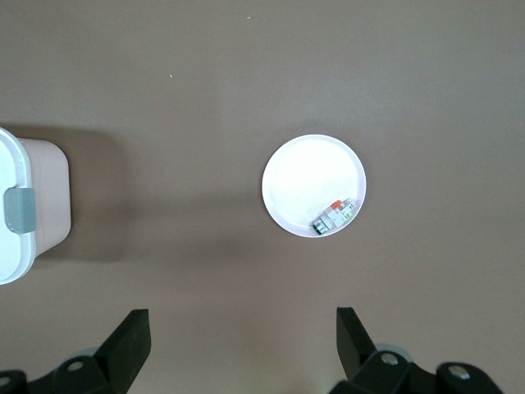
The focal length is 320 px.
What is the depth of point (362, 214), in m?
0.587
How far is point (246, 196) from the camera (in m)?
0.590
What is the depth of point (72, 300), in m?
0.639
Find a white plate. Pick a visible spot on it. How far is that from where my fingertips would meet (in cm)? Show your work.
Where the fingertips would meet: pixel (243, 314), depth ≈ 16.4 cm
White plate: pixel (314, 171), depth ≈ 57.4 cm
Ahead = object depth - fingertip depth = 57.4 - 16.4 = 41.0 cm
Right of the fingertips ≈ 10.1 cm
Down from the fingertips ≈ -10.7 cm
Straight-line distance = √(ahead² + right² + down²) = √(41.0² + 10.1² + (-10.7)²) = 43.6 cm
